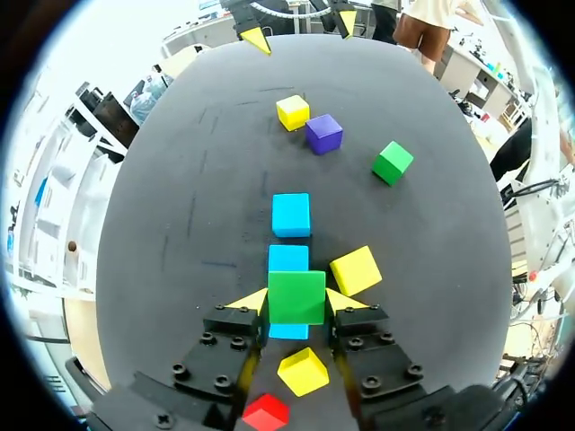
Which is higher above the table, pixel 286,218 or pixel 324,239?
It's pixel 286,218.
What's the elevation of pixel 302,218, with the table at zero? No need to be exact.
Its height is 30 millimetres.
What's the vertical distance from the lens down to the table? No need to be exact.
The camera is at 173 millimetres.
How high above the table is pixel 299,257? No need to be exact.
It's 29 millimetres up.
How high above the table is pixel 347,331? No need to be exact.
Its height is 97 millimetres.
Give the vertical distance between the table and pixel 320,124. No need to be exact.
It's 29 millimetres up.
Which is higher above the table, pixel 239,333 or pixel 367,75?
Pixel 239,333 is higher.
